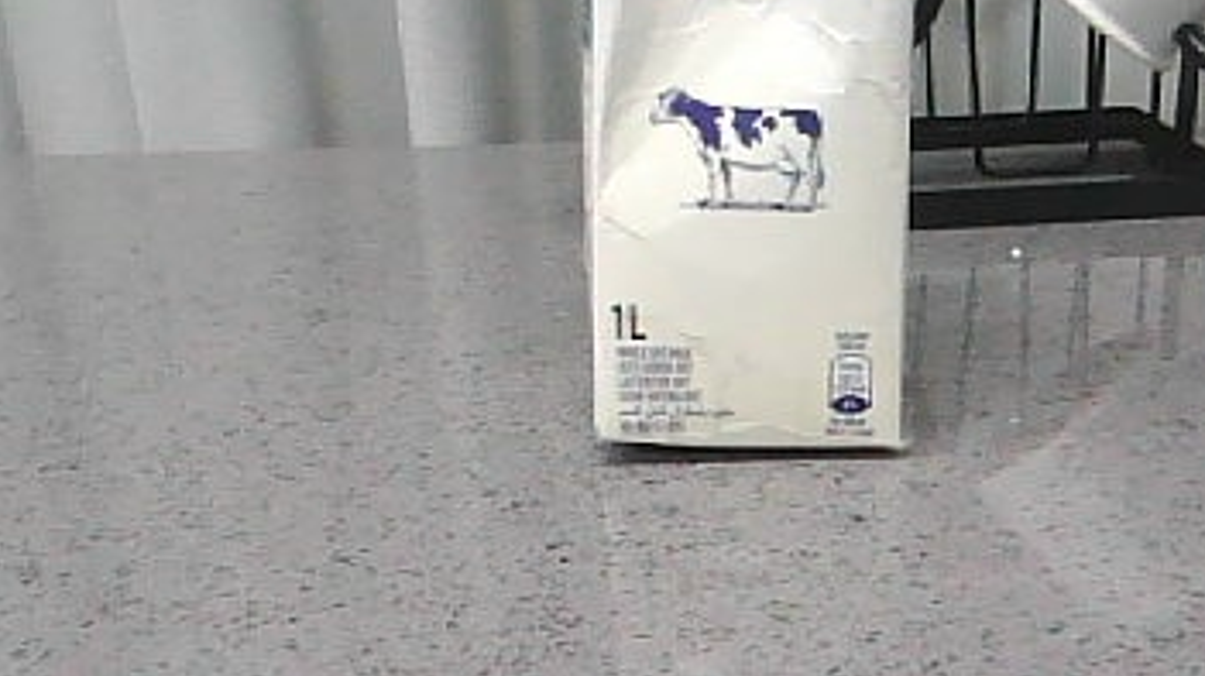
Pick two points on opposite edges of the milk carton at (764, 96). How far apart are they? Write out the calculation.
True size ≈ 7.1 cm
Endpoints: (588, 96), (908, 96)
Apparent size = 908 − 588 = 320 px
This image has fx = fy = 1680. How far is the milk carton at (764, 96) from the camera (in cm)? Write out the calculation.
Depth = focal length × true size ÷ apparent size = 1680 × 7.1 ÷ 320 = 37.3 cm
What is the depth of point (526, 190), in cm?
67.2
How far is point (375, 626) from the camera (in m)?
0.335
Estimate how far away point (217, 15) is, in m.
0.740
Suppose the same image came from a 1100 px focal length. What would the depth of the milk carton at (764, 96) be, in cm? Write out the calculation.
Depth = focal length × true size ÷ apparent size = 1100 × 7.1 ÷ 320 = 24.4 cm
